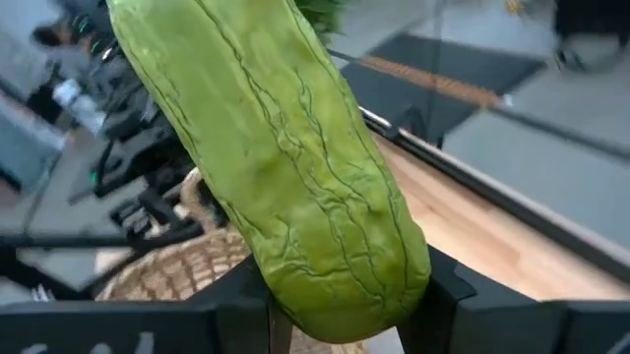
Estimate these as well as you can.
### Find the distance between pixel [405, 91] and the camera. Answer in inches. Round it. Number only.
94

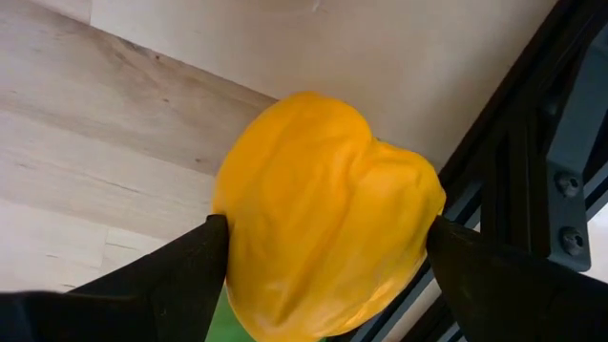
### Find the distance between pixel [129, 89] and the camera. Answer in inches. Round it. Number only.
5

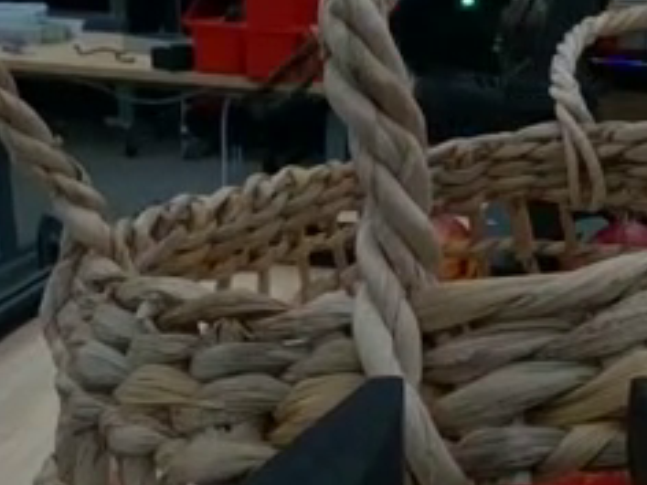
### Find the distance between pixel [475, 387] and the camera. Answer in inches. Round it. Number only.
5

